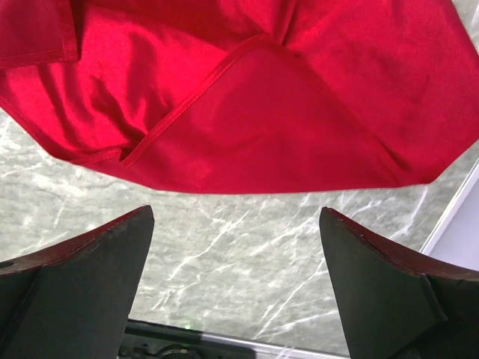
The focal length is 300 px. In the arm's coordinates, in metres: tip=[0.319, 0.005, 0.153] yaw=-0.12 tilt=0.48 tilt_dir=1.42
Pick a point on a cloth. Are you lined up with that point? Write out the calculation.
Cloth: at (195, 96)
Spot straight below the gripper: (238, 140)
Offset right in the image ≈ -0.038 m
Offset up in the image ≈ 0.041 m
Image right, in the arm's axes = (cos(yaw), sin(yaw)) = (cos(-0.12), sin(-0.12)) = (0.993, -0.120)
Image up, in the arm's axes = (-sin(yaw), cos(yaw)) = (0.120, 0.993)
Move = offset right × image right + offset up × image up = -0.038 × (0.993, -0.120) + 0.041 × (0.120, 0.993) = (-0.033, 0.045) m
New position = tip + move = (0.319, 0.005) + (-0.033, 0.045) = (0.286, 0.050) m
Length of the move = √((-0.033)² + 0.045²) = 0.056 m
Lined up (within 0.02 m)? 0.056 ≥ 0.02, so no
